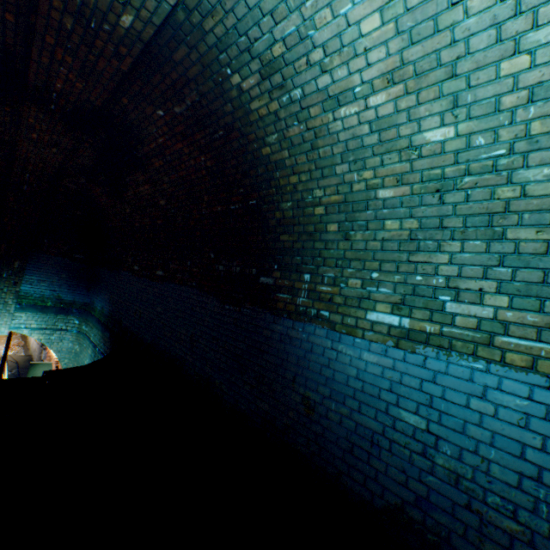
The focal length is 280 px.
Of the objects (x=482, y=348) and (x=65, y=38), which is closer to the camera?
(x=482, y=348)

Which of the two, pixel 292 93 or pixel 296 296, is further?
pixel 296 296

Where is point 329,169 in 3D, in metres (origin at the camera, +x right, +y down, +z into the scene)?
(0.54, -1.05, 2.75)

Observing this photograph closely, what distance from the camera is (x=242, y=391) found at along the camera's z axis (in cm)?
358

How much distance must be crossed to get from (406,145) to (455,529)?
9.21ft

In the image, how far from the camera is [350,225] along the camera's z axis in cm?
274

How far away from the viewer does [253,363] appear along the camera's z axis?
3535 mm

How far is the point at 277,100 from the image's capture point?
2723 millimetres

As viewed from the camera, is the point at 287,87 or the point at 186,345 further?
the point at 186,345

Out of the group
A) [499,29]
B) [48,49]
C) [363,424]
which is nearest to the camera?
[499,29]

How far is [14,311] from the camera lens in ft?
27.8

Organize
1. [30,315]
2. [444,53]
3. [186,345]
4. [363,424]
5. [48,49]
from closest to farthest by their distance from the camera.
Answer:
[444,53] < [363,424] < [48,49] < [186,345] < [30,315]

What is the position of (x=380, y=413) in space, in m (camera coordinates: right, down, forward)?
(0.90, 1.19, 2.36)

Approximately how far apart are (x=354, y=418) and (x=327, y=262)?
1508 millimetres

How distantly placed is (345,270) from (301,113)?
158 centimetres

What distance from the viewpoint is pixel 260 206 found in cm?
361

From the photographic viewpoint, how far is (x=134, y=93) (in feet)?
12.1

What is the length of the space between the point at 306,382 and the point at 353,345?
70 centimetres

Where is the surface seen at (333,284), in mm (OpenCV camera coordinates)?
(606, 94, 2875)

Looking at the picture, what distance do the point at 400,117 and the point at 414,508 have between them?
9.81 feet

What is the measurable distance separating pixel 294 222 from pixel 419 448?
2.43 meters

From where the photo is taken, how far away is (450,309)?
2109mm

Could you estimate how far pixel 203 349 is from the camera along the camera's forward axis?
4.37 metres
